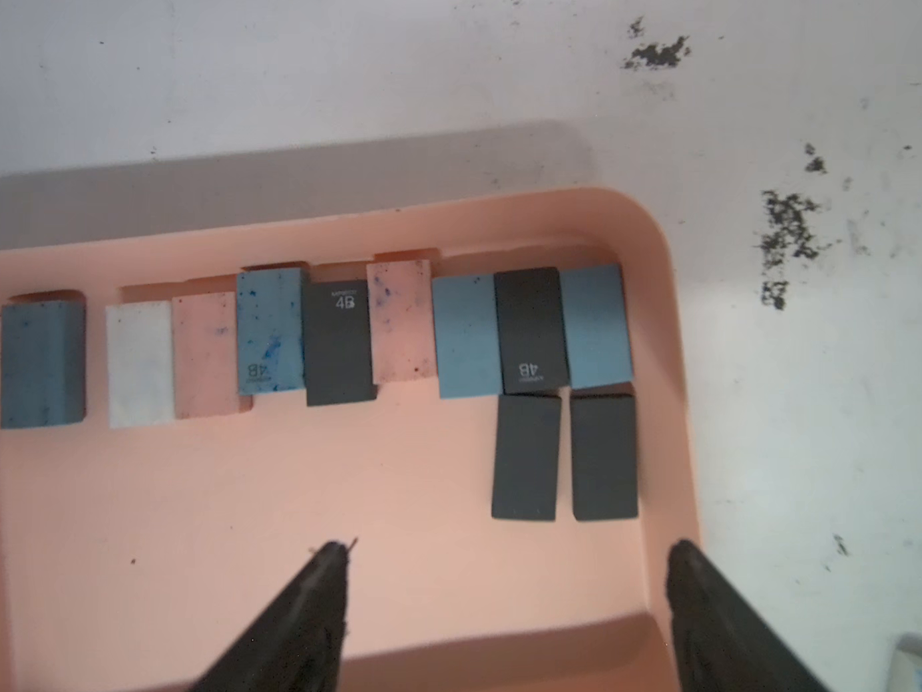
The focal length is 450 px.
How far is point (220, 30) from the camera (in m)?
0.19
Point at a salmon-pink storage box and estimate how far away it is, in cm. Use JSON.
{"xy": [88, 551], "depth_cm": 17.6}
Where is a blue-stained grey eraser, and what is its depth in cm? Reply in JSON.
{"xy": [44, 329], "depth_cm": 16.9}
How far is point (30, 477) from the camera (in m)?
0.18
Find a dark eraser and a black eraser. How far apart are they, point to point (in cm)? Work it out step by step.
Dark eraser: at (528, 432), depth ≈ 17.3 cm
Black eraser: at (528, 290), depth ≈ 17.4 cm
Difference across the image ≈ 5.1 cm
Depth difference = 17.4 − 17.3 = 0.1 cm
Total distance = √(difference across the image² + depth difference²) = √(5.1² + 0.1²) = 5.1 cm
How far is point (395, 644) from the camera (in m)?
0.18
